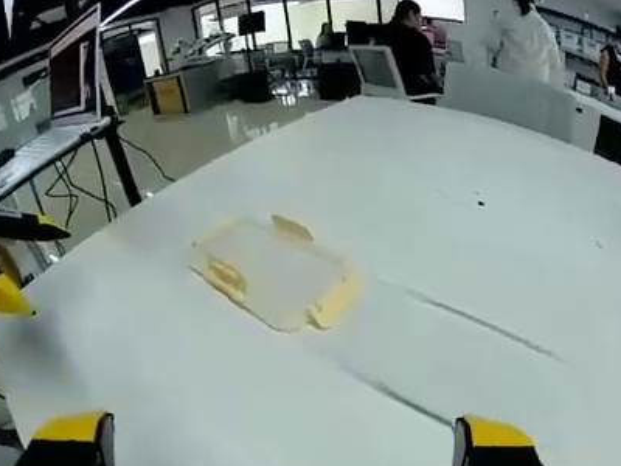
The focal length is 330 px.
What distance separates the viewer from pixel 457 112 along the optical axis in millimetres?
877

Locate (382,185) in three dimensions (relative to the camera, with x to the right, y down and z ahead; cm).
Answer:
(11.1, -7.3, 49.1)

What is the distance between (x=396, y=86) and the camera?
6.279 ft

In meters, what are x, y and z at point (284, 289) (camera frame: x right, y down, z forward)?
(-0.025, 0.056, 0.321)

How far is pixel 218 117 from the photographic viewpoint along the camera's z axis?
425.9cm

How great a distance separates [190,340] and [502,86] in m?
1.08

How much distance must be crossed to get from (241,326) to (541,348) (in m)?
0.28

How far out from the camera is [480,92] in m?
0.89

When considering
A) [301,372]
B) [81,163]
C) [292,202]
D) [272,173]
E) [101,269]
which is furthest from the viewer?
[81,163]

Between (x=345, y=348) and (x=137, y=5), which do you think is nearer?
(x=345, y=348)

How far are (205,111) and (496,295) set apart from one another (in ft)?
16.99

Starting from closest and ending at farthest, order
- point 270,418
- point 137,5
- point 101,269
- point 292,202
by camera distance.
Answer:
point 270,418
point 101,269
point 292,202
point 137,5

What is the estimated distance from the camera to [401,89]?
190.6 centimetres

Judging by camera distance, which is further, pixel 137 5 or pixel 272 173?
pixel 137 5

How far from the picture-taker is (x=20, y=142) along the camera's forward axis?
410.4 centimetres

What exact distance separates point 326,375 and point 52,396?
267 millimetres

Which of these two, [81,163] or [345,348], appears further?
[81,163]

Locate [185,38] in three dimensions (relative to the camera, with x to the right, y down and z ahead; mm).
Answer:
(-2353, -3948, 5329)

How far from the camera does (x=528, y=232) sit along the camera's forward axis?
0.37 metres

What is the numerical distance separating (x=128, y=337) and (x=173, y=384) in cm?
8.3

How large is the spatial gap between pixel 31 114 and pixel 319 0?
18.655ft

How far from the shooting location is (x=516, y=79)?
2.632 ft

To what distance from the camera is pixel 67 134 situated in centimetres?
50.1
